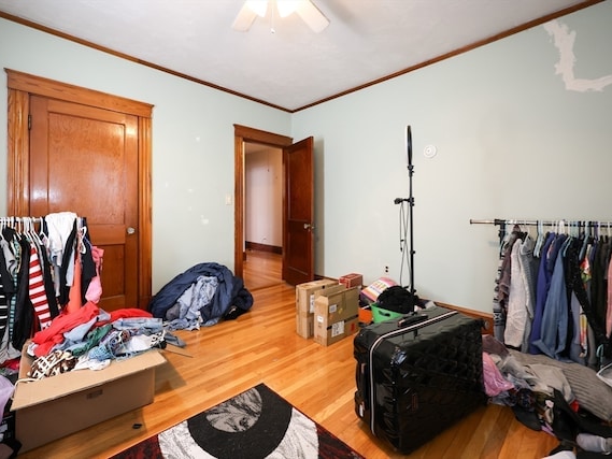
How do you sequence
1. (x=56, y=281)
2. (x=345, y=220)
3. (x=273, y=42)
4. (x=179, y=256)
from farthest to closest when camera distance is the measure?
(x=345, y=220)
(x=179, y=256)
(x=273, y=42)
(x=56, y=281)

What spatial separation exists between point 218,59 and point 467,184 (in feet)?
8.67

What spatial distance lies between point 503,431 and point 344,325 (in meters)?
1.25

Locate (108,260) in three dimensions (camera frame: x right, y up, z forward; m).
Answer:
(-1.89, -0.30, 2.68)

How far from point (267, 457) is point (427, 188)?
8.42 feet

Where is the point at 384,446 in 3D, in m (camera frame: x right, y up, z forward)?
(0.37, -1.02, 1.33)

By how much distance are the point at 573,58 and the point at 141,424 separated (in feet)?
12.0

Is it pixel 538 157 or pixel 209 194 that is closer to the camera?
pixel 538 157

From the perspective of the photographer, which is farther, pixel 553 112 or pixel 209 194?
pixel 209 194

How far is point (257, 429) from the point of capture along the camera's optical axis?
1.41 metres

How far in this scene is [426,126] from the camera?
2.85 m

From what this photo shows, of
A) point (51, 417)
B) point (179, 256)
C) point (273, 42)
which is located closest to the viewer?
point (51, 417)

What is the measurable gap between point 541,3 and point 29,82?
12.9 ft

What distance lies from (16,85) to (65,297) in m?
1.70

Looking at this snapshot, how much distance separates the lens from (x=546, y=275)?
6.70 feet

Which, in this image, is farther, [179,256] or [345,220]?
[345,220]

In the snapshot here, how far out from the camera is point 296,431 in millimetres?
1399

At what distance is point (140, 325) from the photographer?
6.56 ft

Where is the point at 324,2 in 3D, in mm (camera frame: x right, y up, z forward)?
(126, 1607, 2003)

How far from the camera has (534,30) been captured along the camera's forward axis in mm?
2234

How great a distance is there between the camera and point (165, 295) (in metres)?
2.80

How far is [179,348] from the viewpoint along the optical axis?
1930 mm

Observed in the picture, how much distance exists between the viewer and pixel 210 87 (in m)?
3.27
